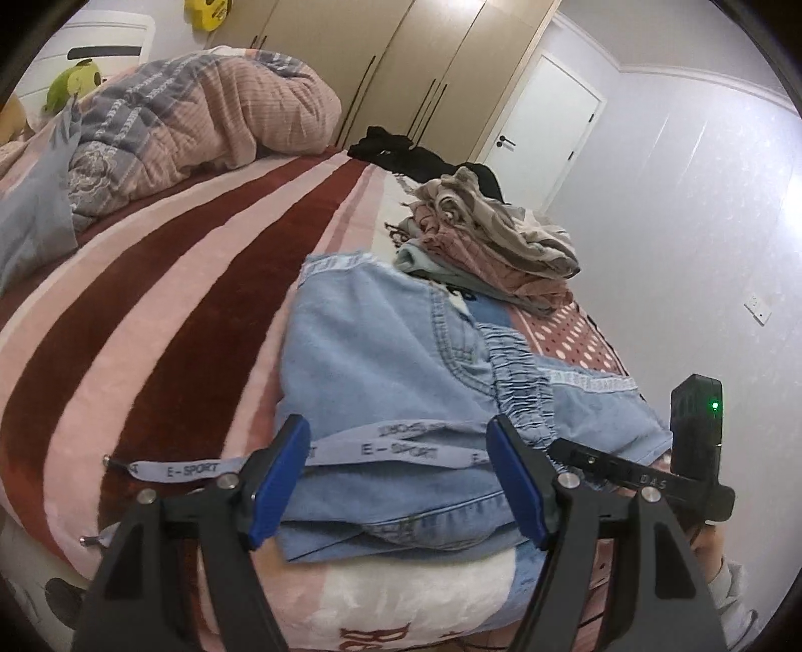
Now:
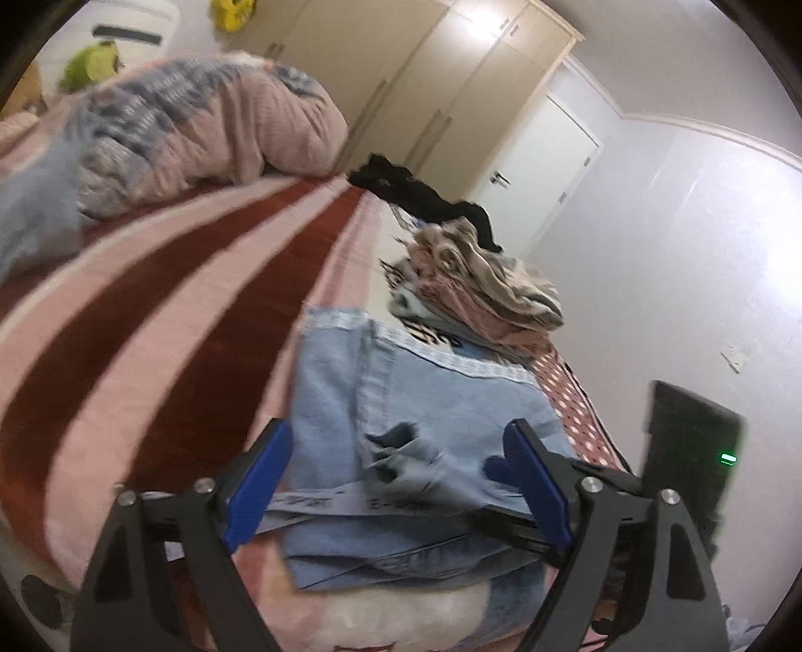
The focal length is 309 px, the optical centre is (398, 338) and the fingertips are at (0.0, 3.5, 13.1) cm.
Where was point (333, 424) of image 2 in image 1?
[325, 369]
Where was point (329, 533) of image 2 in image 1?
[318, 495]
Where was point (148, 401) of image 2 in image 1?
[139, 374]
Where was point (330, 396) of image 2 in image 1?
[323, 340]
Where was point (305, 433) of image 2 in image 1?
[294, 380]
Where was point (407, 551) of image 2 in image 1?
[409, 517]
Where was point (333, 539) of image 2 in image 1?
[323, 501]
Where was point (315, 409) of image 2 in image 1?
[306, 354]
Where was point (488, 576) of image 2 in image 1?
[513, 542]
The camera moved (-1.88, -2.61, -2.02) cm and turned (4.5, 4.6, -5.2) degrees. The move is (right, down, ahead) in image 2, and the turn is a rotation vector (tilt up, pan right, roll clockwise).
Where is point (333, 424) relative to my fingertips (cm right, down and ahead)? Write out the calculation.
In image 1: (325, 369)
Lens distortion: small
With the camera's turn undone = (325, 369) rotated by (-4.5, -4.6, 5.2) degrees = (294, 387)
Shift in x = 294 - 333 = -39 px
Pixels from centre = 294 - 398 = -104 px
Depth = (focal length · move right - pixels from centre · move ahead) / shift = (309 · (-1.88) - (-104) · (-2.02)) / (-39) = (-580.92 - 210.08) / (-39) = -791 / (-39) = 20.3 cm
Right of the camera ≈ -4.5 cm
Down from the camera ≈ 5.9 cm
Offset = (right, down, depth) - fingertips = (-4.5, 5.9, 20.3) - (0.0, 3.5, 13.1) = (-4.5, 2.4, 7.2) cm
If I closed now, would that point be between the fingertips? no
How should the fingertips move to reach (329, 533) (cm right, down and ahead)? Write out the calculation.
In image 1: (318, 495)
Lens distortion: significant, but it mostly cancels in the depth
With the camera's turn undone = (318, 495) rotated by (-4.5, -4.6, 5.2) degrees = (270, 522)
Shift in x = 270 - 329 = -59 px
Pixels from centre = 270 - 398 = -128 px
Depth = (focal length · move right - pixels from centre · move ahead) / shift = (309 · (-1.88) - (-128) · (-2.02)) / (-59) = (-580.92 - 258.56) / (-59) = -839.48 / (-59) = 14.2 cm
Right of the camera ≈ -3.8 cm
Down from the camera ≈ 10.8 cm
Offset = (right, down, depth) - fingertips = (-3.8, 10.8, 14.2) - (0.0, 3.5, 13.1) = (-3.8, 7.3, 1.1) cm
If I closed now, would that point be between the fingertips? no
